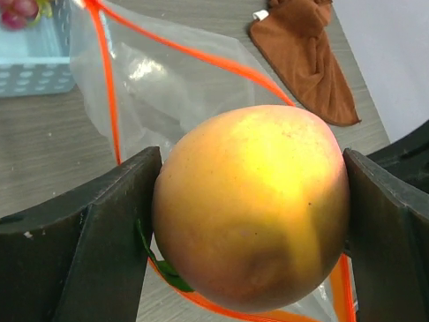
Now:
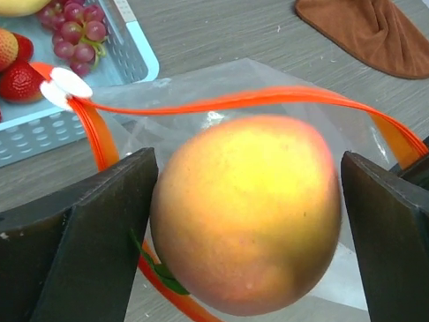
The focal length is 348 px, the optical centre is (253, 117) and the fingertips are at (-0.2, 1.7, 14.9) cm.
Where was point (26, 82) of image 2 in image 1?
out of view
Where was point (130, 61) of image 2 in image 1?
[75, 30]
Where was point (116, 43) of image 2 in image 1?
[66, 7]
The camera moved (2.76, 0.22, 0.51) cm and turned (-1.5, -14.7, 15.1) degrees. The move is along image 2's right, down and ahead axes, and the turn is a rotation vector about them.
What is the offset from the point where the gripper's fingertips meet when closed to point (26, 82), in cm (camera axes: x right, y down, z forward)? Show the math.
Same point in image 1: out of view, so can't triangulate
Depth ≈ 30.3 cm
Right of the camera ≈ -20.0 cm
Down from the camera ≈ -3.1 cm
Offset = (right, down, depth) - fingertips = (-20.0, -3.1, 30.3) - (-0.2, 1.7, 14.9) = (-19.8, -4.8, 15.4) cm
Would the fingertips close on that exact spot? no
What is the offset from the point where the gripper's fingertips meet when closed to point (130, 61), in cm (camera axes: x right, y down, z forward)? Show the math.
Same point in image 1: (75, 30)
Lens distortion: small
Corrected for the turn = (75, 30) rotated by (1.5, 14.7, -15.1) degrees = (160, 63)
Shift in x = 160 - 130 = 30 px
Pixels from centre = 160 - 253 = -93 px
Depth = (focal length * move right - pixels from centre * move ahead) / shift = (348 * 2.76 - (-93) * 0.51) / 30 = (960.48 - (-47.43)) / 30 = 1007.91 / 30 = 33.6 cm
Right of the camera = (x - centre x) * depth / focal length = (130 - 253) * 33.6 / 348 = -11.9 cm
Down from the camera = (y - centre y) * depth / focal length = (61 - 117) * 33.6 / 348 = -5.4 cm
Offset = (right, down, depth) - fingertips = (-11.9, -5.4, 33.6) - (-0.2, 1.7, 14.9) = (-11.7, -7.1, 18.7) cm
Would the fingertips close on that exact spot? no
